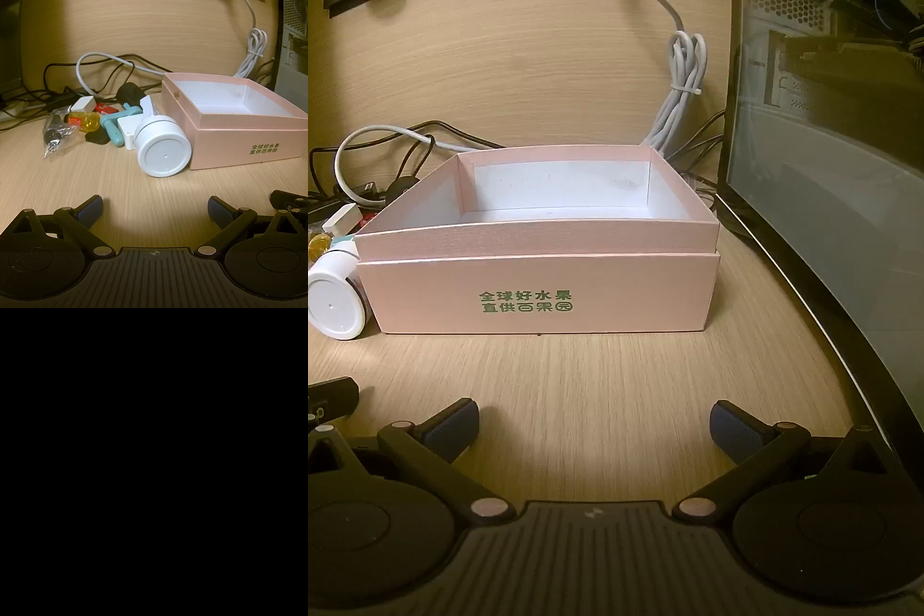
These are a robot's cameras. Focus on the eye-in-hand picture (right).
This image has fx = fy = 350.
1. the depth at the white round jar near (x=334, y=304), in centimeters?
17.5 centimeters or so.
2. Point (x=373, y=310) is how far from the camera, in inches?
I'd estimate 7.6 inches.
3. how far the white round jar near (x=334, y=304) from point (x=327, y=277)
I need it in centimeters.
1.9 centimeters
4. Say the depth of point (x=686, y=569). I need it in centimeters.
Depth: 4.2 centimeters.
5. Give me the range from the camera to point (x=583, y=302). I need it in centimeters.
That's 19.2 centimeters.
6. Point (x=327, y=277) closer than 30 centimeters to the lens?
Yep.
